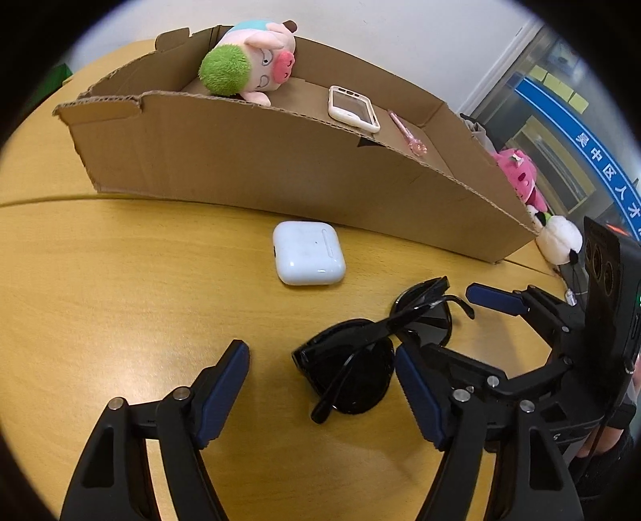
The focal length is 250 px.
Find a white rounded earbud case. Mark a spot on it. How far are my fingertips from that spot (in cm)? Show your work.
Where the fingertips would meet: pixel (321, 339), depth ≈ 13.1 cm
White rounded earbud case: pixel (309, 259), depth ≈ 13.8 cm
Ahead = object depth - fingertip depth = 13.8 - 13.1 = 0.7 cm
Right of the fingertips ≈ -0.7 cm
Down from the fingertips ≈ -4.4 cm
Straight-line distance = √(ahead² + right² + down²) = √(0.7² + (-0.7)² + (-4.4)²) = 4.5 cm
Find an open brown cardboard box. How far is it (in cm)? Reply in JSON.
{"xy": [281, 168], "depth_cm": 12.5}
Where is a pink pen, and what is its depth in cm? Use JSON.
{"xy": [409, 134], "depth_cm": 31.6}
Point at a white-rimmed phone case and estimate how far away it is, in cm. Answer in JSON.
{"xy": [353, 108], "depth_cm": 31.4}
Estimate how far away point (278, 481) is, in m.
0.089
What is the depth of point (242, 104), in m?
0.083
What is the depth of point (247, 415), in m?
0.102
